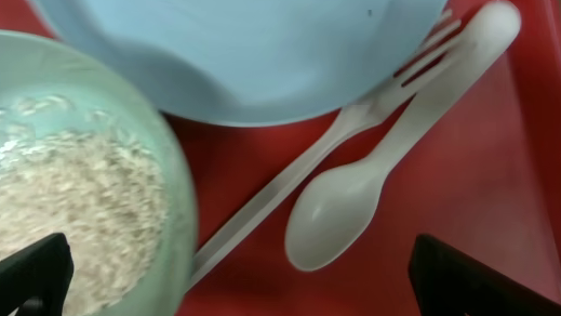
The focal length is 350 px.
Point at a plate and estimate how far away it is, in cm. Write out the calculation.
Location: (254, 24)
Edges: (51, 29), (429, 29)
Apparent size = 429 - 51 = 378 px
Real size ≈ 15.1 cm
Depth = focal length · real size / apparent size = 350 · 15.1 / 378 = 14.0 cm
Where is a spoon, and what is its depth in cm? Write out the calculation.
Location: (333, 212)
Edges: (288, 256), (520, 20)
Apparent size = √((520 - 288)² + (256 - 20)²) = 331 px
Real size ≈ 15.6 cm
Depth = focal length · real size / apparent size = 350 · 15.6 / 331 = 16.5 cm
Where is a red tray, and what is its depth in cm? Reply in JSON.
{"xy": [486, 187], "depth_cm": 17.7}
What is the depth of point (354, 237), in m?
0.16
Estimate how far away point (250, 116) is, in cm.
14.4
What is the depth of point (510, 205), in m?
0.18
